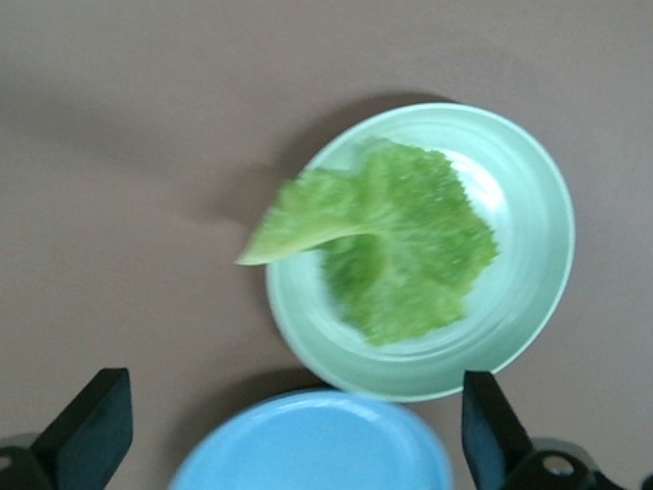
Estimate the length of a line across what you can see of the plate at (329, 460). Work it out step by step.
True size ≈ 17.7 cm
Edge pixels: (186, 460), (447, 460)
Size in the image = 447 − 186 = 261 px
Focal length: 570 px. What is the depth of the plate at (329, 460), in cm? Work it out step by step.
Depth = focal length × true size / size in the image = 570 × 17.7 / 261 = 38.7 cm
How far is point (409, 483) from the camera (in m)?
0.411
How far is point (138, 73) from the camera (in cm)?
31.9
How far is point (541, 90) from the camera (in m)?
0.367
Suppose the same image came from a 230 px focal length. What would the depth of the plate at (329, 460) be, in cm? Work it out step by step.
Depth = focal length × true size / size in the image = 230 × 17.7 / 261 = 15.6 cm
